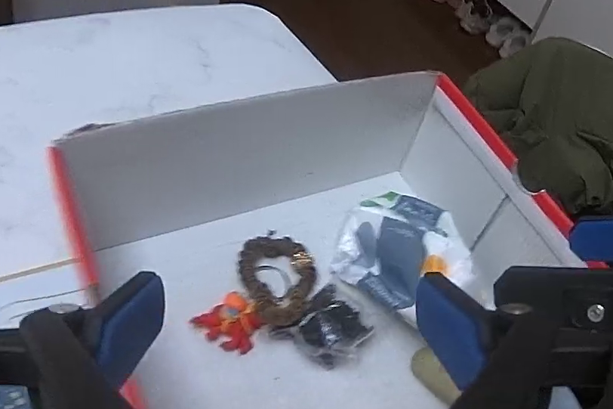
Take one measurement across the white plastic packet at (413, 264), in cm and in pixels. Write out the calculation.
Real span ≈ 7.3 cm
Opposite edges: (388, 307), (446, 211)
Span in pixels = sqrt((446 - 388)^2 + (307 - 211)^2) = 112 px
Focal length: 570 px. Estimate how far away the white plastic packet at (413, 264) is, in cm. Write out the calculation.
Distance = focal length * real span / span in pixels = 570 * 7.3 / 112 = 37.2 cm
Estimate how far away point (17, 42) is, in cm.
50.7
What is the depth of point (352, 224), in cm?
39.9
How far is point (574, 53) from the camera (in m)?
0.693
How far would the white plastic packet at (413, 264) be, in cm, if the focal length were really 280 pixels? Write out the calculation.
Distance = focal length * real span / span in pixels = 280 * 7.3 / 112 = 18.2 cm
